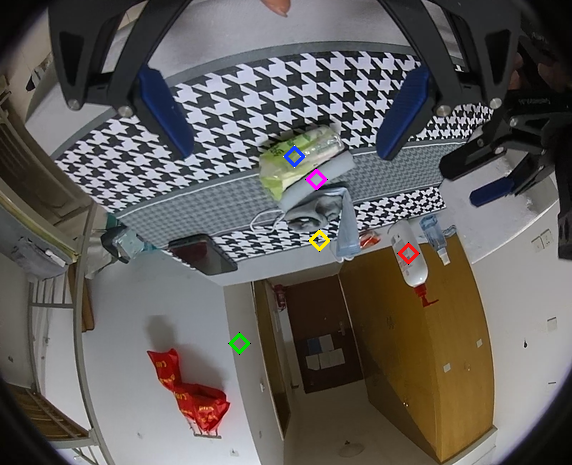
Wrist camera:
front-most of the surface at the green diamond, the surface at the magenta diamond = surface at the magenta diamond
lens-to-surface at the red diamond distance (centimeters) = 40.9
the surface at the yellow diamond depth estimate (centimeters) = 44.3
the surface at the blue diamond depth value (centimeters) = 19.0
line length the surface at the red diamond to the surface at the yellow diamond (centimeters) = 19.7
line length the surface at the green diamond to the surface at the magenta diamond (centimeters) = 139.2
